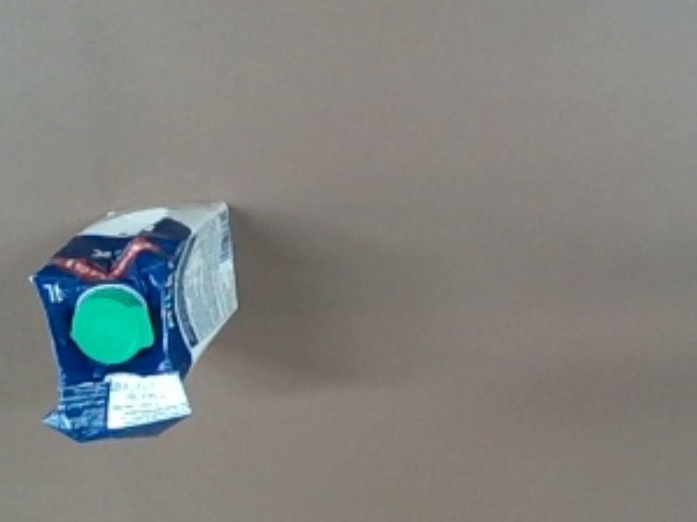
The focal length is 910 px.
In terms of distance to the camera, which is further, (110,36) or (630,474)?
(630,474)

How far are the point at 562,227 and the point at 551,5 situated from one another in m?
0.14

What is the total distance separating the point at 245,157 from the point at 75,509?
10.34 inches

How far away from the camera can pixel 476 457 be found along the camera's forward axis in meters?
0.60

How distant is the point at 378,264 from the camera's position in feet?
1.90

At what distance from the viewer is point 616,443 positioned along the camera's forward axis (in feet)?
1.98

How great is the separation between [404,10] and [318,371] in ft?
0.77

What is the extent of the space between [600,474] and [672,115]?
0.807ft

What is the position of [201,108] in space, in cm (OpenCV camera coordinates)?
(-8.9, -9.3, 55.8)

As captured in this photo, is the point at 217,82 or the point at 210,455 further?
the point at 210,455

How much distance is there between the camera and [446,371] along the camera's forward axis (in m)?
0.59

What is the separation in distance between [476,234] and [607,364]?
0.13 metres

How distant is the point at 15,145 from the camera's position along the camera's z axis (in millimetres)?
563

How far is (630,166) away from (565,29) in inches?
3.79

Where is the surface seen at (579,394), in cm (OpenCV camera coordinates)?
(15.5, 9.0, 59.6)

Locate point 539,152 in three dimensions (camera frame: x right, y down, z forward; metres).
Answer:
(0.121, -0.068, 0.564)

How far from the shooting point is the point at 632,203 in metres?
0.57

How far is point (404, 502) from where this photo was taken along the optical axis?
0.61m

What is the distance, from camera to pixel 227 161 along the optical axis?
1.854ft

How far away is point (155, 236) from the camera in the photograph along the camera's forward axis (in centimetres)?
44.2

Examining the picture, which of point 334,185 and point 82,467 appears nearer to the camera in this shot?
point 334,185
